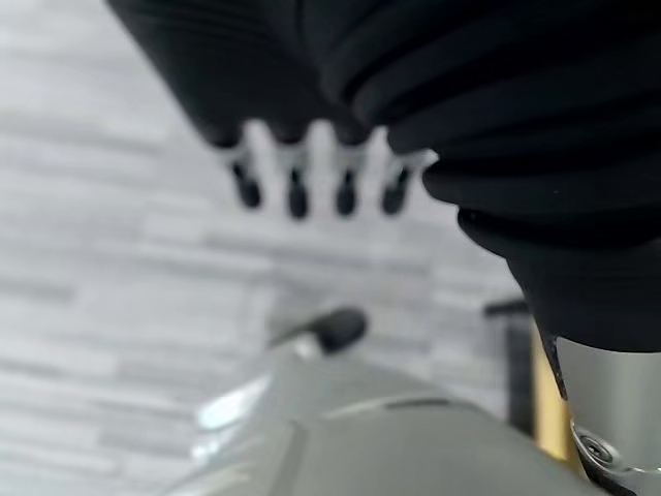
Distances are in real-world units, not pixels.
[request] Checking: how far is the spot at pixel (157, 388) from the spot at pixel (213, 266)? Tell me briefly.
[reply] Roughly 213 mm.
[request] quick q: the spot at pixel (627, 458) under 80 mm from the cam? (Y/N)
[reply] N.
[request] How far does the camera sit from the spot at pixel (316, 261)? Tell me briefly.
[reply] Estimated at 593 mm.
